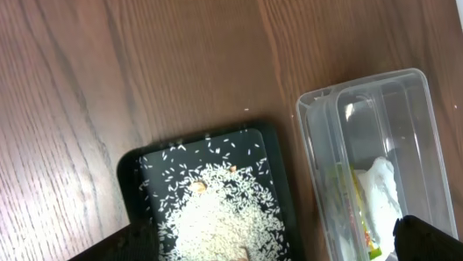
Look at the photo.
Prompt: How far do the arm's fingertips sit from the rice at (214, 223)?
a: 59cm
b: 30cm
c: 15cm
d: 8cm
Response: b

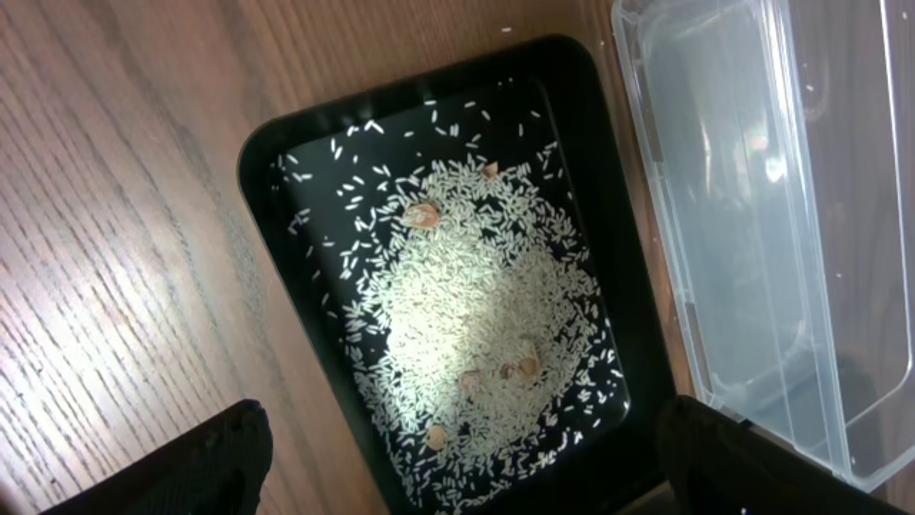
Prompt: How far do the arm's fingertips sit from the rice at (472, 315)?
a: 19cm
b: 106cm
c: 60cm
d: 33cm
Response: a

